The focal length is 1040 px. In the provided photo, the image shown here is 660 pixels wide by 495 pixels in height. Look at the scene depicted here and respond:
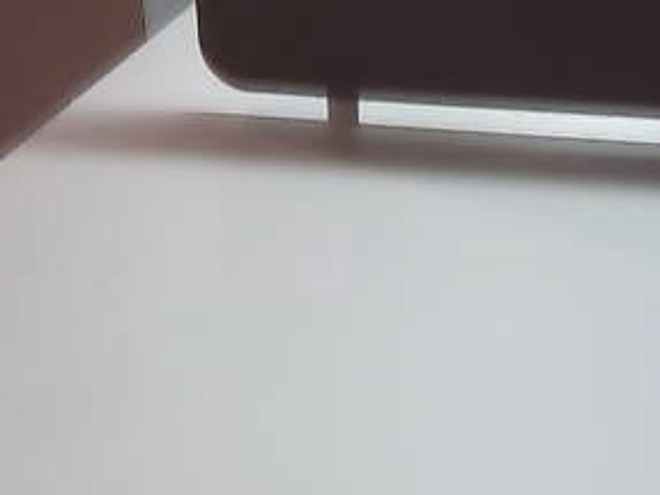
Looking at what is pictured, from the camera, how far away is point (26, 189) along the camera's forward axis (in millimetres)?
678

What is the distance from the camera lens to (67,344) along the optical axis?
493 mm

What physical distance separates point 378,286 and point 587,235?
14.7 cm

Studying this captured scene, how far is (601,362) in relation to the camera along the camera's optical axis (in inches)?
18.66

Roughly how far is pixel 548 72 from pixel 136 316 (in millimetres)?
372

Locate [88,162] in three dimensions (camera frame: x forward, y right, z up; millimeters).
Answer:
(725, -155, 53)

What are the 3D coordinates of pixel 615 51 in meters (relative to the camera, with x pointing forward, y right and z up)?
(0.734, 0.200, 0.138)

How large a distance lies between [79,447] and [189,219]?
239 millimetres

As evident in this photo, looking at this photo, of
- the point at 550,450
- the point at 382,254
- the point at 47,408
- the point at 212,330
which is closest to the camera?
the point at 550,450

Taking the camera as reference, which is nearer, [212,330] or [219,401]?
[219,401]

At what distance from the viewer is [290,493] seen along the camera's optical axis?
385 millimetres

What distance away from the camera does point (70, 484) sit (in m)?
0.39

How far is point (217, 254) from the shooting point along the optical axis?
1.931 feet

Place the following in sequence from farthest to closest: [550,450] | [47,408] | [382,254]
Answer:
[382,254] > [47,408] > [550,450]

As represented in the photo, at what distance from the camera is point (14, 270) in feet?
1.87

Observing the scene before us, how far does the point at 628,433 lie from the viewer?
0.42 meters

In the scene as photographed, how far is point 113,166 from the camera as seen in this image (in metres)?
0.72

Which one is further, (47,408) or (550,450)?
(47,408)

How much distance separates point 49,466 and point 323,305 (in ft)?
0.56

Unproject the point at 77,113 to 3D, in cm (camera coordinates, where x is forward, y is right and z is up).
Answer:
(82.4, -18.3, 9.6)

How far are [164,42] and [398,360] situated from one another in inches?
24.93

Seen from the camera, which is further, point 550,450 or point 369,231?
point 369,231

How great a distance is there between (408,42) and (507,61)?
7.1 cm
